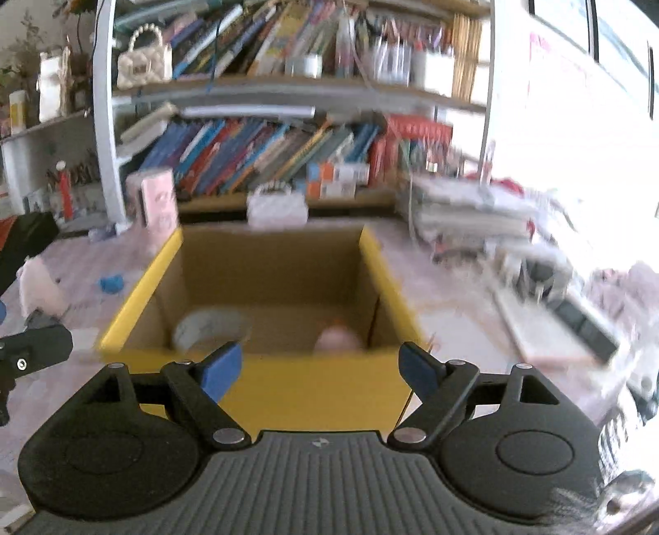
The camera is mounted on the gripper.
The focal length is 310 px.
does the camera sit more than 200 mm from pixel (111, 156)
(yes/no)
Yes.
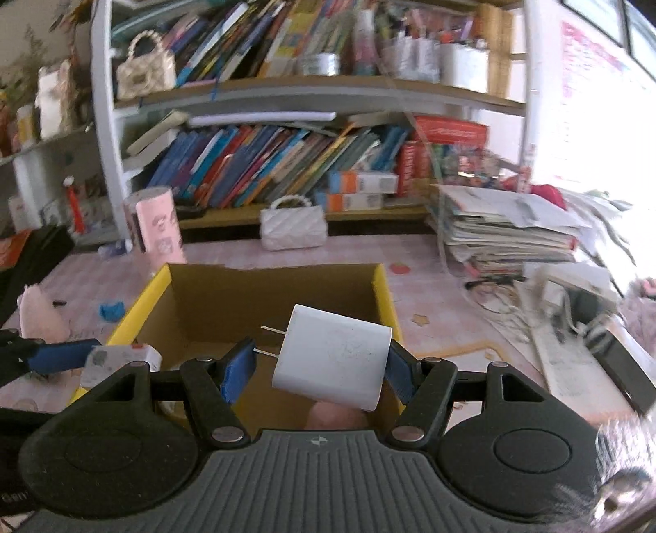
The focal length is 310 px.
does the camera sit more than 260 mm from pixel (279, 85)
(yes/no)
Yes.
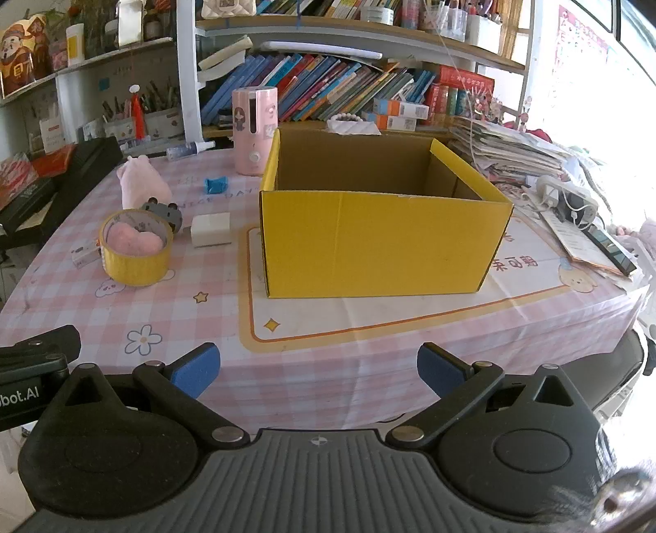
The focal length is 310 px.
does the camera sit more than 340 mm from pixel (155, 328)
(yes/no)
No.
